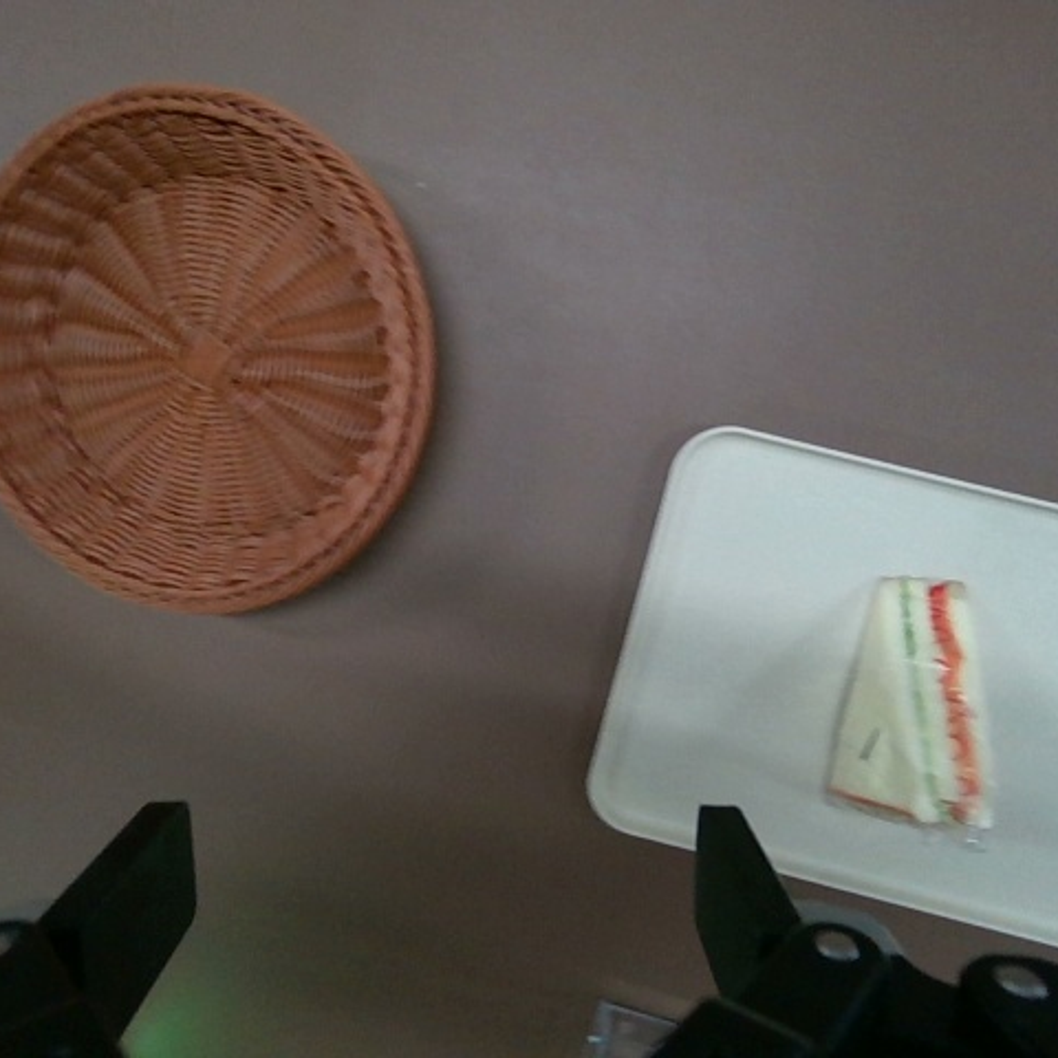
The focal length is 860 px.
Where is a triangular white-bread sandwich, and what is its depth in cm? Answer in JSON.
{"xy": [913, 737], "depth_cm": 45.4}
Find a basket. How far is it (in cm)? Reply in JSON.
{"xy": [192, 362], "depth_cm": 52.1}
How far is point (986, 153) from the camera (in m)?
0.47
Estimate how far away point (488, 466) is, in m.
0.53
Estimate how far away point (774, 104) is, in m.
0.47
